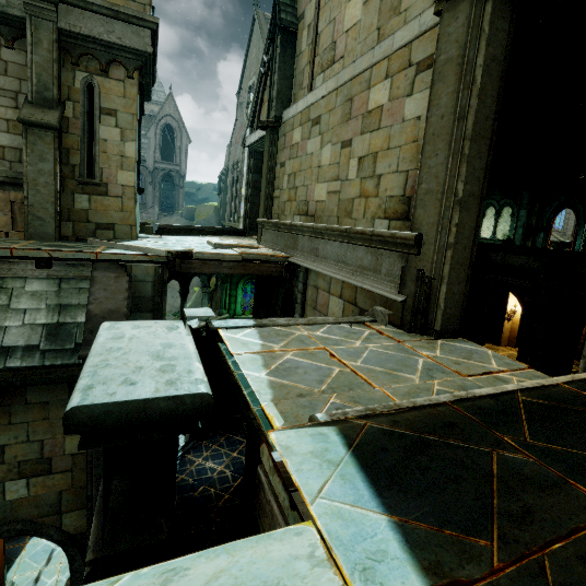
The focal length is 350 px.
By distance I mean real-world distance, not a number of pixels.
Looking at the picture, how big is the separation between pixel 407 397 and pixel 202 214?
4281 cm

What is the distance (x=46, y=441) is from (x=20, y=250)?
353 cm

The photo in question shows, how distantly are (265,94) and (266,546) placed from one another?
15.0m

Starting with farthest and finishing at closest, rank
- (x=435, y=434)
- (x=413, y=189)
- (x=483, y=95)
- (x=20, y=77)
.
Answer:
(x=20, y=77), (x=413, y=189), (x=483, y=95), (x=435, y=434)

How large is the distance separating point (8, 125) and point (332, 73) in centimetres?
720

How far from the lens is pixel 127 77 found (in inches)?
314

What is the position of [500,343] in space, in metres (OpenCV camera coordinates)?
(10.87, 2.64, 17.86)

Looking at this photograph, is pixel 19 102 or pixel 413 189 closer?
pixel 413 189

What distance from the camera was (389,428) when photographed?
68.9 inches

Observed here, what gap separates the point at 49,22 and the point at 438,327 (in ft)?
30.9

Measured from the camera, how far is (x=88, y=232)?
8402 millimetres

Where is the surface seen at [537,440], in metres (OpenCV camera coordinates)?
(1.24, 0.74, 1.74)

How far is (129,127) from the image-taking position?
8268 mm

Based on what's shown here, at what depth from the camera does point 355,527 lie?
1.16 metres

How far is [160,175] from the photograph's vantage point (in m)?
45.9

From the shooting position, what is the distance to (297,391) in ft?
9.45

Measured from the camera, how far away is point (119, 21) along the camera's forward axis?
755 cm

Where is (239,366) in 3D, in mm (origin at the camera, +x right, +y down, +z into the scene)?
(-476, 670, 3272)

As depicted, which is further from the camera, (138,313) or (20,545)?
(20,545)

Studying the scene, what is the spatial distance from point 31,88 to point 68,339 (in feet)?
17.2

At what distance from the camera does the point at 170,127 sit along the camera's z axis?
4831cm

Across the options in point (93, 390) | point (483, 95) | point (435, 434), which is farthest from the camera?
point (483, 95)

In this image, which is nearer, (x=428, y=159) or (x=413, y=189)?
(x=428, y=159)
